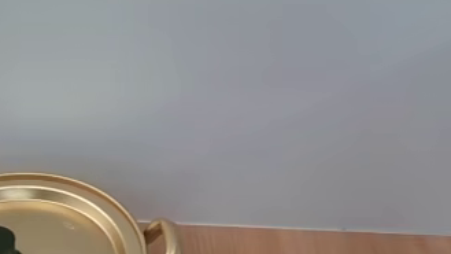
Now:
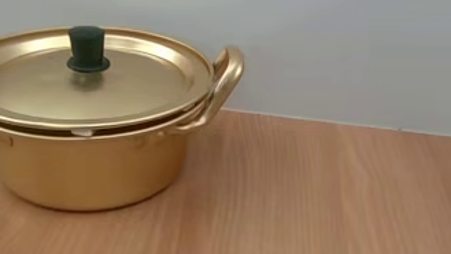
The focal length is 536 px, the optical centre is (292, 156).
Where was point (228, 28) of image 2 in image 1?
[155, 153]
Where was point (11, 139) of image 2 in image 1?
out of view
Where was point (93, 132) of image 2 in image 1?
out of view
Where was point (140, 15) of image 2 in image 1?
[51, 145]
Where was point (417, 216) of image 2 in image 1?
out of view
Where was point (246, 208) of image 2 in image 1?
out of view
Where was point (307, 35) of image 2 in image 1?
[245, 156]
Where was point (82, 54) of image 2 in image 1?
out of view
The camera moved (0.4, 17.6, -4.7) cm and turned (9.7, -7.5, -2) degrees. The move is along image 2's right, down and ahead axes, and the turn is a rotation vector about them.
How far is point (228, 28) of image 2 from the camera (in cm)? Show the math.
Same point in image 1: (155, 153)
Lens distortion: small
Without the rotation = (155, 153) rotated by (-9.7, 7.5, 2) degrees = (225, 240)
Parallax in y = 240 − 28 = 212 px
Pixels from centre = 240 − 156 = 84 px
Depth = (focal length × move down − pixels from centre × move ahead) / parallax = (536 × 17.6 − 84 × (-4.7)) / 212 = (9433.6 − (-394.8)) / 212 = 9828.4 / 212 = 46.4 cm
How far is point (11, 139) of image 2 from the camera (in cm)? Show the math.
Same point in image 1: out of view, so can't triangulate
Estimated depth ≈ 31.6 cm
